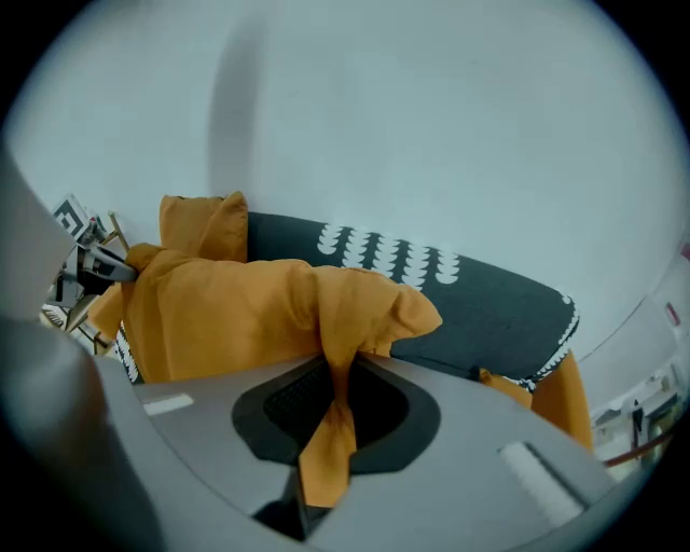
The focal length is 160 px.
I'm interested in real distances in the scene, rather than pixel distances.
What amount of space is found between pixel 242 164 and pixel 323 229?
1.048 feet

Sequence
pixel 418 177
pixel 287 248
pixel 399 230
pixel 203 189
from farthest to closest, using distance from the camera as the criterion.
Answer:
pixel 203 189
pixel 287 248
pixel 399 230
pixel 418 177

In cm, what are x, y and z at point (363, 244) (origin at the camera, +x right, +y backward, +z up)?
(4.1, -34.3, 6.3)

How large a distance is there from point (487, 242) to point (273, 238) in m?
0.500

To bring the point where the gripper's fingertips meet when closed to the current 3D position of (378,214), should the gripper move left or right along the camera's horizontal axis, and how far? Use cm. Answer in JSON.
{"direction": "right", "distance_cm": 8.0}

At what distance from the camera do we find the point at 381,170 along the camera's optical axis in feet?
0.924

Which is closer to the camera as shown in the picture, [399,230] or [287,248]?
[399,230]

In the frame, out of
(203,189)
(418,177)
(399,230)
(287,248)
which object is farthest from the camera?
(203,189)

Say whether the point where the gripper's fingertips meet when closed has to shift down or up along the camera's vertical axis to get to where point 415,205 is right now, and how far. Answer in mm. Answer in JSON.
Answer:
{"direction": "up", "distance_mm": 189}

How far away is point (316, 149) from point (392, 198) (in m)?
0.193

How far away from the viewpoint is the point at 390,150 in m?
0.252

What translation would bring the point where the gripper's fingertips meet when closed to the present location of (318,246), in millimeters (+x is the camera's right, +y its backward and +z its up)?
(-53, -261, 116)

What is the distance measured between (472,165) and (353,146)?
22.4 centimetres

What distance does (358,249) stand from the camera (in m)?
0.344

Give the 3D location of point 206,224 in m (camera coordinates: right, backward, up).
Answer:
(-0.321, -0.305, 0.114)

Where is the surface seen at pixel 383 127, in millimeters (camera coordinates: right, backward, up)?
(69, -231, 261)

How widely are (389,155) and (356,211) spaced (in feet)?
0.442

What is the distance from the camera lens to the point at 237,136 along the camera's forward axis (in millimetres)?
319

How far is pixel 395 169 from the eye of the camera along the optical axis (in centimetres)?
27.1

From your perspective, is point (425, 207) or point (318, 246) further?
point (318, 246)

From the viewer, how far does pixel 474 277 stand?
0.933 ft

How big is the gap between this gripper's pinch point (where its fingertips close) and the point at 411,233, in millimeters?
305

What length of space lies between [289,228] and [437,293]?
369mm

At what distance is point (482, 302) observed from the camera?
279 mm

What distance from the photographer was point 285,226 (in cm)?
39.5

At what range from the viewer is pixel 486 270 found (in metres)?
0.283

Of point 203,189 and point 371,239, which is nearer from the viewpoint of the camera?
point 371,239
